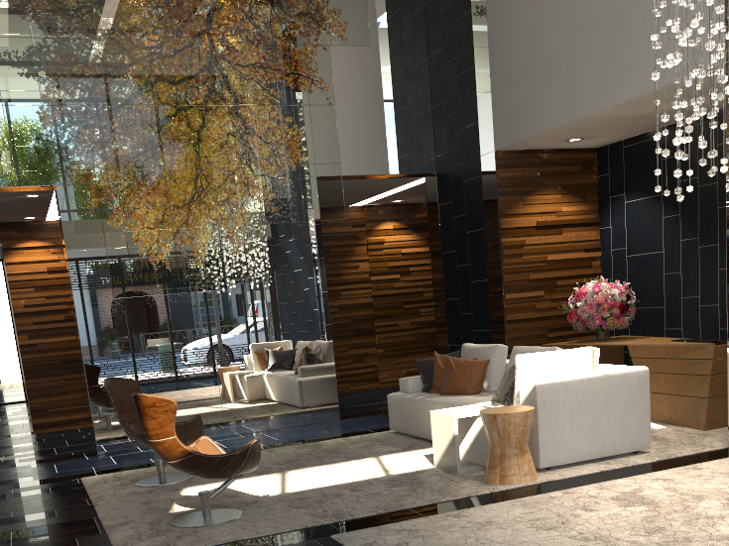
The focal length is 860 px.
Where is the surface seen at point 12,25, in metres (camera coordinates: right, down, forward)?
(-3.10, -2.11, 8.29)

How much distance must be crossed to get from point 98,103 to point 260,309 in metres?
2.69

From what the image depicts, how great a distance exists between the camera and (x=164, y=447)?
5.40 meters

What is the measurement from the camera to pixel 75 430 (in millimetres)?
11546

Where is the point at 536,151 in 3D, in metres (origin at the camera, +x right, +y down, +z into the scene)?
(1.84, -1.26, 9.72)

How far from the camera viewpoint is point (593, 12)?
26.2 feet

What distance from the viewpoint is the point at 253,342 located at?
9818 mm

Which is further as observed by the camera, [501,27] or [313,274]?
[313,274]

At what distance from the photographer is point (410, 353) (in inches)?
541

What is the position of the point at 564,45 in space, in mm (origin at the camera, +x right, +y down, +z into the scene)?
(1807, -1990, 8368)

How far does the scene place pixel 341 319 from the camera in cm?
1336

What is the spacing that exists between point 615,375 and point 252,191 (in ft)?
13.9

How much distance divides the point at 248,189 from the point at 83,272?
1.96 metres

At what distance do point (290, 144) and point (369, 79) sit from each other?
183 cm

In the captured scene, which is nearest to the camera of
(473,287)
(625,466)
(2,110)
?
(625,466)

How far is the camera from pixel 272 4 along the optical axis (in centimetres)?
921

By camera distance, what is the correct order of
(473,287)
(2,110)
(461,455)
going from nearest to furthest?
(461,455)
(2,110)
(473,287)

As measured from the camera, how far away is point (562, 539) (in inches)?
174

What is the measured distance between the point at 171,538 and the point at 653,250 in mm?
6114

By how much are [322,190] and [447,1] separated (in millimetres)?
2711

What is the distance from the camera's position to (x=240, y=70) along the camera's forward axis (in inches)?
356

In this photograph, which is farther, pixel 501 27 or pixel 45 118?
pixel 501 27

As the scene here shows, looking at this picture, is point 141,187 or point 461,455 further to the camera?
point 141,187
